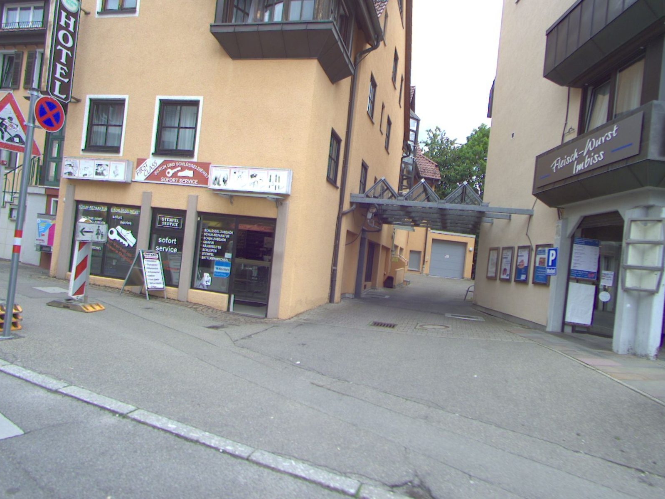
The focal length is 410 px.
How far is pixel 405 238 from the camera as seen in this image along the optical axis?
28816 mm

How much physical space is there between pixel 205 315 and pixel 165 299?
1824 mm

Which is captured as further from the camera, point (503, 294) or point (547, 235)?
point (503, 294)

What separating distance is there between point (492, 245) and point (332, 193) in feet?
19.0

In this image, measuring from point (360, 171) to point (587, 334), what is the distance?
7.48 meters

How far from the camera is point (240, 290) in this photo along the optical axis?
11.8 meters

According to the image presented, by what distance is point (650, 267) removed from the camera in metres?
6.61

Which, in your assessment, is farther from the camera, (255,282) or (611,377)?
(255,282)

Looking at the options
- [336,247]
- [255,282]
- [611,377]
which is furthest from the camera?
[255,282]

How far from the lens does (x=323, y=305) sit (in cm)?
1083

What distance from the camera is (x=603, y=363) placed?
20.0 ft

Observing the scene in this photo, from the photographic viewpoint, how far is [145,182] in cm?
988

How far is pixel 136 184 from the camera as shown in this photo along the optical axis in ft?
32.6

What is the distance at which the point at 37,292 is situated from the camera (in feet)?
26.8

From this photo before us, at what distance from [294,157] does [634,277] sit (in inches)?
264

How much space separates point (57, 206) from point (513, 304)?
526 inches

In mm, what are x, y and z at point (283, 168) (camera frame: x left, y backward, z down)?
(1063, -8931, -1683)

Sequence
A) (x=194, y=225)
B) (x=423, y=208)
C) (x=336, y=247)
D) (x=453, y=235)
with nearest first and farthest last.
(x=194, y=225), (x=336, y=247), (x=423, y=208), (x=453, y=235)

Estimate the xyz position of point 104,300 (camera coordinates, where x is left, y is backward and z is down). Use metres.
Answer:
(4.55, -8.30, 0.98)

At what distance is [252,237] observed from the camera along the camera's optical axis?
46.2 ft

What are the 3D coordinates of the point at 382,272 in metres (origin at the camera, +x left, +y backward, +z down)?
(-2.50, -20.24, 1.08)

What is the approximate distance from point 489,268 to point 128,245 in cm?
1040

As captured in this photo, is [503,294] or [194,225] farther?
[503,294]
